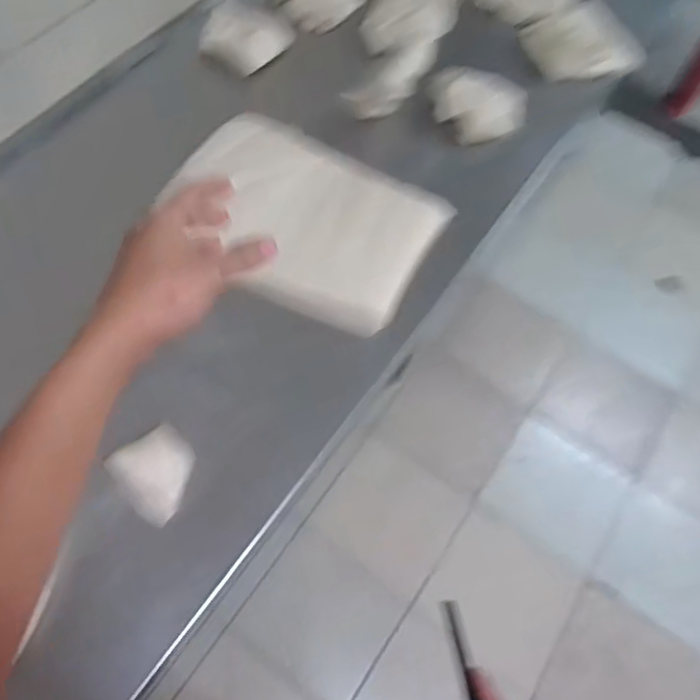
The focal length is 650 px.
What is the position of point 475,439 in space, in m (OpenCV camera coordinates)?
(0.305, 0.225, 1.662)

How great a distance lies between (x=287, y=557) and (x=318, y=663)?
0.735 feet

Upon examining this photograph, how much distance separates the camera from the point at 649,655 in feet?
4.66

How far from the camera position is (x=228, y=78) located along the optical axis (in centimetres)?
99.6

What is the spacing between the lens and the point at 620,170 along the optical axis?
6.421 feet

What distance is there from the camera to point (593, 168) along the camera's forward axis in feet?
6.38

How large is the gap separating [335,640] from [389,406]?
539 mm

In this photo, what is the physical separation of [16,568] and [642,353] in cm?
194.7

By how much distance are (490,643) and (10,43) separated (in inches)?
58.04

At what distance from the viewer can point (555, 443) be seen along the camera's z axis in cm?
168.8

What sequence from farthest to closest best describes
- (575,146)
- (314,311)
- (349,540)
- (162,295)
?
(575,146) → (349,540) → (314,311) → (162,295)

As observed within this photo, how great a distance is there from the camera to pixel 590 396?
2.11 m

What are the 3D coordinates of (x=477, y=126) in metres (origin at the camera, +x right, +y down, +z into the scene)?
(0.180, -0.323, 0.962)

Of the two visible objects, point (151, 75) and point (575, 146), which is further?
point (575, 146)

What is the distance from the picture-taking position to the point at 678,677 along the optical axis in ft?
4.61

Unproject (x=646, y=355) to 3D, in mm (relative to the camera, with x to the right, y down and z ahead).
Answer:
(847, 17, 1989)

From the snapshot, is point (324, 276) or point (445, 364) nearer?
point (324, 276)

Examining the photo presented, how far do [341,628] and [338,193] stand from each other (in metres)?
0.97

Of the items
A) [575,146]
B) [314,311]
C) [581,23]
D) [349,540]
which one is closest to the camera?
[314,311]

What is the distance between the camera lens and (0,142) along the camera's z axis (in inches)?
33.00

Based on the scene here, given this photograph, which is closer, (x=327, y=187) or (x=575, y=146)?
(x=327, y=187)

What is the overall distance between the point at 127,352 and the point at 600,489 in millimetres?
1514

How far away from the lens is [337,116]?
0.92 metres
